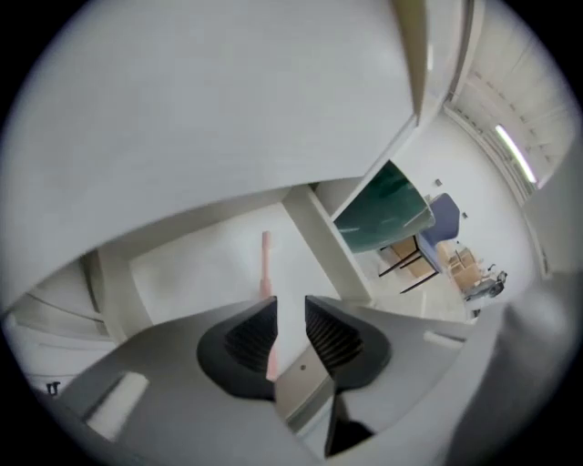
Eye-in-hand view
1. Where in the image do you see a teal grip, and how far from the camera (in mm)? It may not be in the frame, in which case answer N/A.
N/A
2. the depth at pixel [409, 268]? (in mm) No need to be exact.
About 1310 mm
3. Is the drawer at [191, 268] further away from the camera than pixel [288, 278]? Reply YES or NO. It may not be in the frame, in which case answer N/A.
NO
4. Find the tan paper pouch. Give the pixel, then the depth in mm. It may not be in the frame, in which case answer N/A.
N/A
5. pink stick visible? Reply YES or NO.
YES
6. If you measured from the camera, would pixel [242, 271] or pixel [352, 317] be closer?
Pixel [352, 317]
